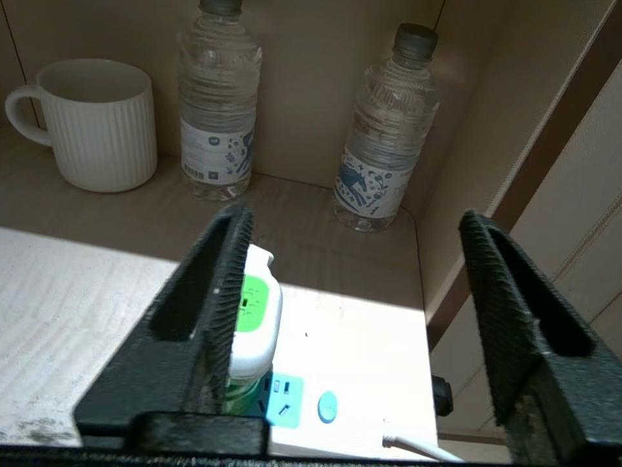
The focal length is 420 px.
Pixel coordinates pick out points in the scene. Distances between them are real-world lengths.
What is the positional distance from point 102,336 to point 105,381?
261 millimetres

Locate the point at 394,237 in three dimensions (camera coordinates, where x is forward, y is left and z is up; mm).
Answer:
(411, -82, -3)

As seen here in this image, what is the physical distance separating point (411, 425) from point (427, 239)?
0.177 m

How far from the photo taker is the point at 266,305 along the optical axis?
20.1cm

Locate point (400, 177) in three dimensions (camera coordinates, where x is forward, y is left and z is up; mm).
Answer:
(361, -78, 49)

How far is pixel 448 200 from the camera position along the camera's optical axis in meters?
0.361

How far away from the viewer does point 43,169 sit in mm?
427

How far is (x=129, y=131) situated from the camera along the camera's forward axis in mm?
369

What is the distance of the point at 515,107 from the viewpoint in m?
0.264

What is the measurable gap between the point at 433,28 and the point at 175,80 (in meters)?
0.239

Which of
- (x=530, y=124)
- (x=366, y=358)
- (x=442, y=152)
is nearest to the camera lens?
(x=530, y=124)

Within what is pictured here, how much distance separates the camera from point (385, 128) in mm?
335

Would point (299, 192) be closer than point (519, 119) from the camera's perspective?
No

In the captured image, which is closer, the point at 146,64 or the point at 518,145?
the point at 518,145

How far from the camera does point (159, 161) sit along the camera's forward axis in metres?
0.457

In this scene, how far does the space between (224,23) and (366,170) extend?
0.161 meters

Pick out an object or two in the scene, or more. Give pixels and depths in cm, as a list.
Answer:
- round bluish button (327,407): 27.2 cm

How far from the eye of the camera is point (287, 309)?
333 millimetres
